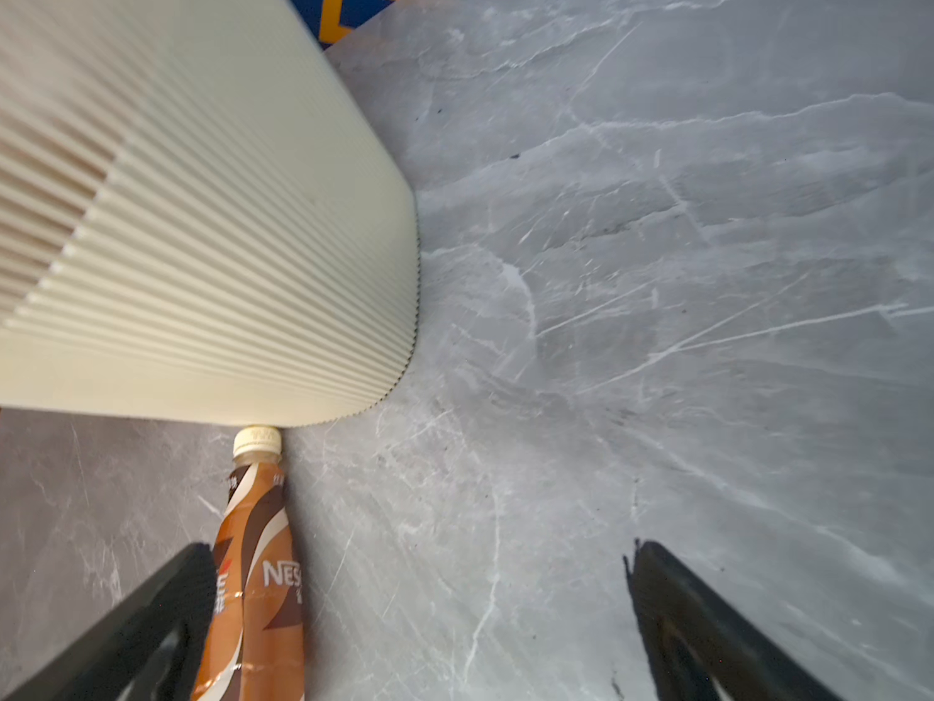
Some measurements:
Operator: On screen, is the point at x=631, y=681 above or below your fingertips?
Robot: The point at x=631, y=681 appears below the fingertips in the frame.
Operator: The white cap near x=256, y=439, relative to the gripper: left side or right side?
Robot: Confirmed: left.
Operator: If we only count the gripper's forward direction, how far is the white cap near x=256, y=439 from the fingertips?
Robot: Looks like 6.8 inches.
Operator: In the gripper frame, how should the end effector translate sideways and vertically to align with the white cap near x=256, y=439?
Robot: Move the gripper 4.4 inches left and 4.6 inches down.
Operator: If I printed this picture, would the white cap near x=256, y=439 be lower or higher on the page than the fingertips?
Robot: The white cap near x=256, y=439 is higher in the picture.
